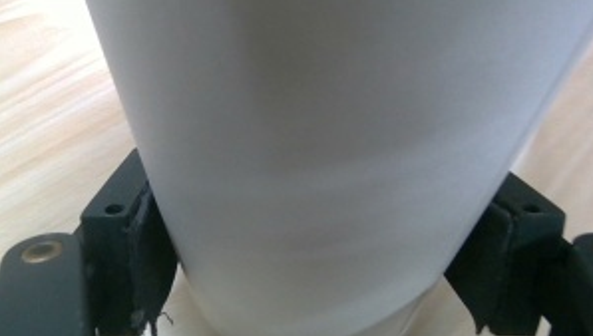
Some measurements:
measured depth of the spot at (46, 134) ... 0.140 meters
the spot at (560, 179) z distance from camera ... 0.152 meters
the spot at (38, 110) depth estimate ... 0.144 meters
